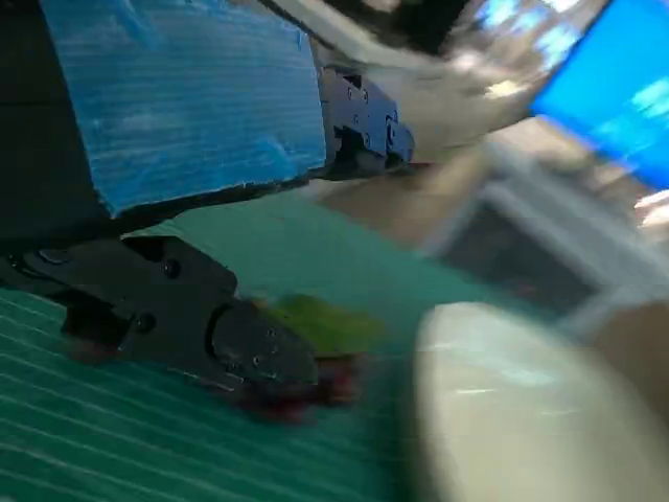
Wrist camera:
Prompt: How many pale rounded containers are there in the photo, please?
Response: One

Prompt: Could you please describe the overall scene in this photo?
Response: A dark robotic gripper, partly wrapped in a blue covering, reaches over a green surface with pale lines. Beneath it are blurry green and dark red items, with a pale rounded container nearby. The background is heavily blurred and includes a bright blue panel.

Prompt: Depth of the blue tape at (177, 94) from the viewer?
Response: 0.053 m

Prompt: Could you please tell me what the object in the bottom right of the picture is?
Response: A whitish bowl or similar container

